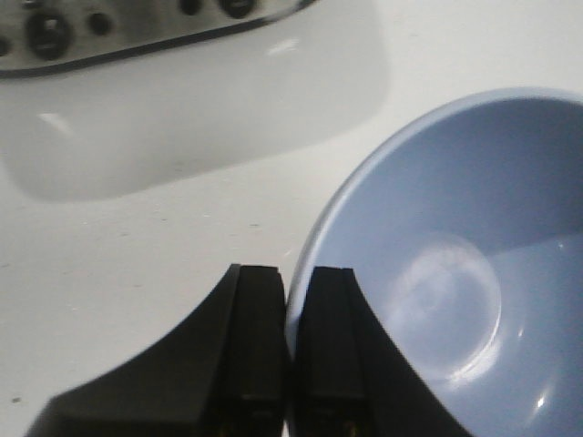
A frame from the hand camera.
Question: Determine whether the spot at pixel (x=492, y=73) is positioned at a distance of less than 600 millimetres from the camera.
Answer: Yes.

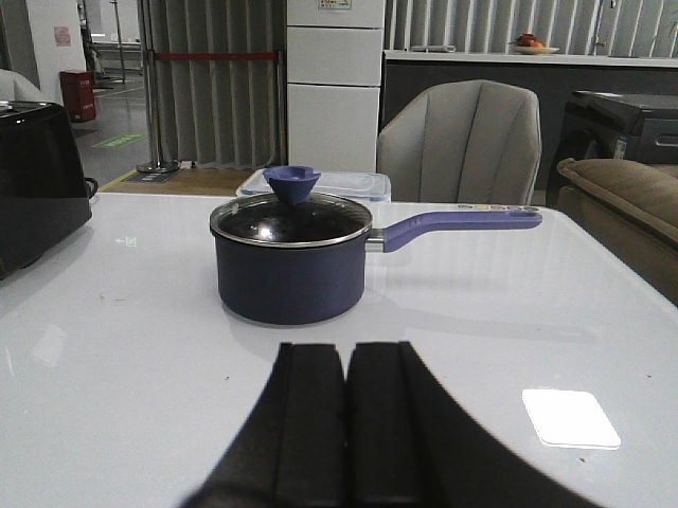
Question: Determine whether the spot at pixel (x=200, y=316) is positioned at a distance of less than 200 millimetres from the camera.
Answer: No.

